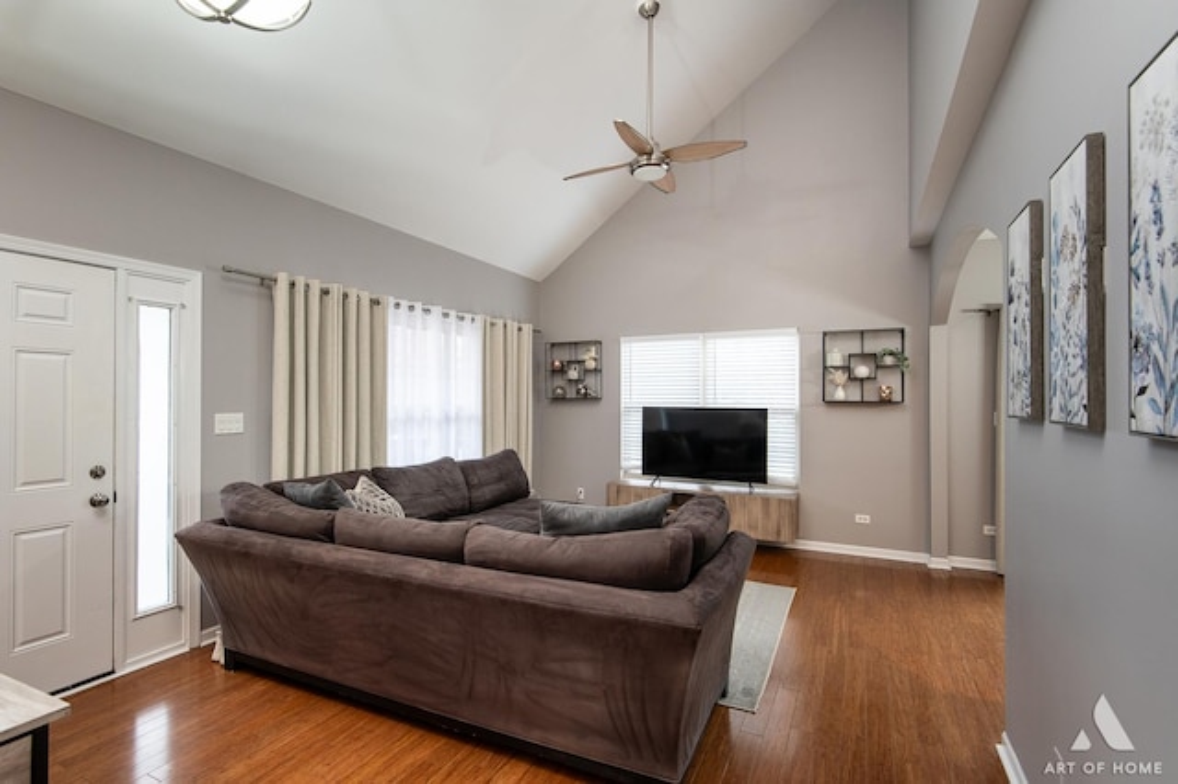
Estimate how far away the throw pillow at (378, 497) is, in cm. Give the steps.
Opposite edges: (358, 478), (404, 516)
True size ≈ 39.4 cm
Size in the image = √((404 − 358)² + (516 − 478)²) = 60 px
Focal length ≈ 540 px
Distance from the camera = focal length × true size ÷ size in the image = 540 × 39.4 ÷ 60 = 354.6 cm
